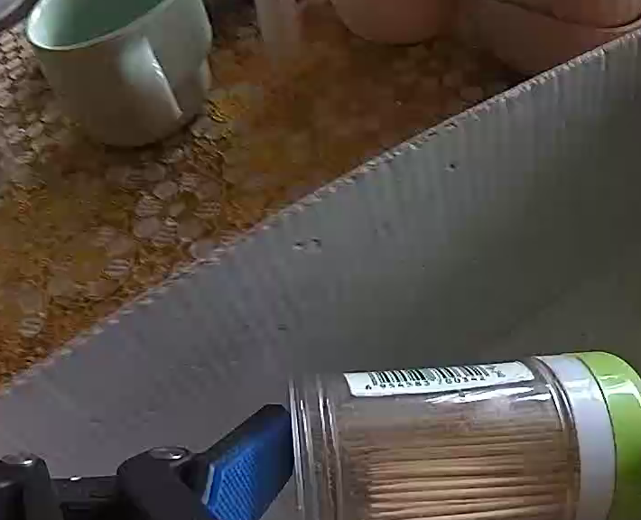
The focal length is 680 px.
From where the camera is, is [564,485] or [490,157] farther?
[490,157]

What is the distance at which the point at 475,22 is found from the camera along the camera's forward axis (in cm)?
31.1

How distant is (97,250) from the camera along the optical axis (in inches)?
11.91

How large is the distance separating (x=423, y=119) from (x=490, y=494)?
22.7 centimetres

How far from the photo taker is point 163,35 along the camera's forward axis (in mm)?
282

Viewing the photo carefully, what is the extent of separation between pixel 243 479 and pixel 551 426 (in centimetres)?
5.6

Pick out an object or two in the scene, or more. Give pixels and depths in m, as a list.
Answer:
- table [31,264]: 0.306 m
- green mug [120,59]: 0.273 m
- shallow cardboard box [482,213]: 0.176 m
- toothpick jar [460,456]: 0.115 m

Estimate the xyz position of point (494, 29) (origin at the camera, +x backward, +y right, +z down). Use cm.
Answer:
(-29.9, 7.9, -11.0)

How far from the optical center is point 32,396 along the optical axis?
13.5 cm

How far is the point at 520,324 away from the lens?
227mm

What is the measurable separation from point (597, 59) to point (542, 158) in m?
0.031

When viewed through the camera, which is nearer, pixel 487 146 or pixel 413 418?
pixel 413 418

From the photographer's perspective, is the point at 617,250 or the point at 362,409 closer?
the point at 362,409

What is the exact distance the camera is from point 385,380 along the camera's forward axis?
0.128 metres

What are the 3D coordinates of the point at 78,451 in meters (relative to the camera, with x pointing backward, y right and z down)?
(-0.152, -0.060, 0.045)

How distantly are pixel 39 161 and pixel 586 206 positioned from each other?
28.7 centimetres

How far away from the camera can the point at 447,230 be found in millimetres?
173

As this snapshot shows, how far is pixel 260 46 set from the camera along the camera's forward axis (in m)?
0.366
